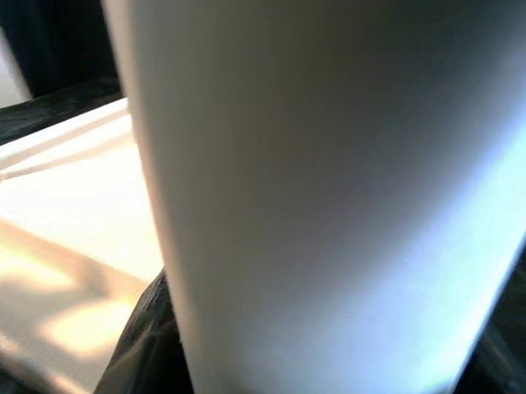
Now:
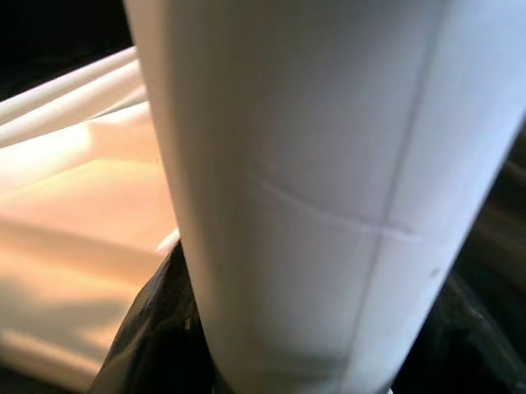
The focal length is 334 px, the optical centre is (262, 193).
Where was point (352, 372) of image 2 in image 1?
out of view
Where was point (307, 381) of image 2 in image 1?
out of view
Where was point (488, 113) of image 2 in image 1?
out of view
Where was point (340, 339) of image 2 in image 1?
out of view
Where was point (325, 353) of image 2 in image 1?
out of view
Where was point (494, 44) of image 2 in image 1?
out of view
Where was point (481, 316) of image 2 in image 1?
on the gripper
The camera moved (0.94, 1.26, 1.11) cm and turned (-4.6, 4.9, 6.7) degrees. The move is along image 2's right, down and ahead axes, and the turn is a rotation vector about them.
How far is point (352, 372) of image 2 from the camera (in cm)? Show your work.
In image 1: out of view, so can't triangulate
Depth by eye ≈ 5.5 cm
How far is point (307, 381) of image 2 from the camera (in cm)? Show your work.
In image 1: out of view, so can't triangulate
Depth by eye ≈ 5.6 cm
